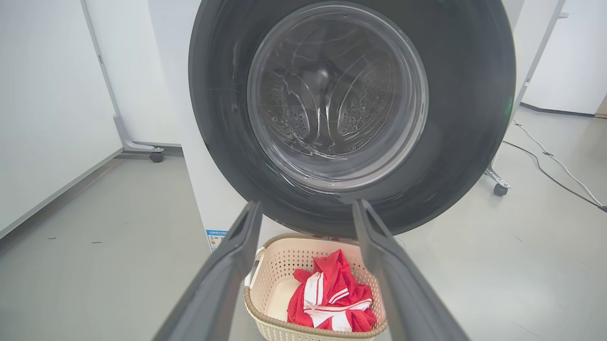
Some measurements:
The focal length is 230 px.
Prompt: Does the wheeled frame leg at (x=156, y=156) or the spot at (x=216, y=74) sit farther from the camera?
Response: the wheeled frame leg at (x=156, y=156)

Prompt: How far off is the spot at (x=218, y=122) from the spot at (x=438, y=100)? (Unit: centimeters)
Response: 36.3 centimeters

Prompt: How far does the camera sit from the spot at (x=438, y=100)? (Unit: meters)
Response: 0.360 meters

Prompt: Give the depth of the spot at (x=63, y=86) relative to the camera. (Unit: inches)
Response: 30.7 inches

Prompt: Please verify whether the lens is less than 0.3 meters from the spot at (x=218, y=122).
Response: no

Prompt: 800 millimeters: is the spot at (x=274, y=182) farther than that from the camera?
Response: no

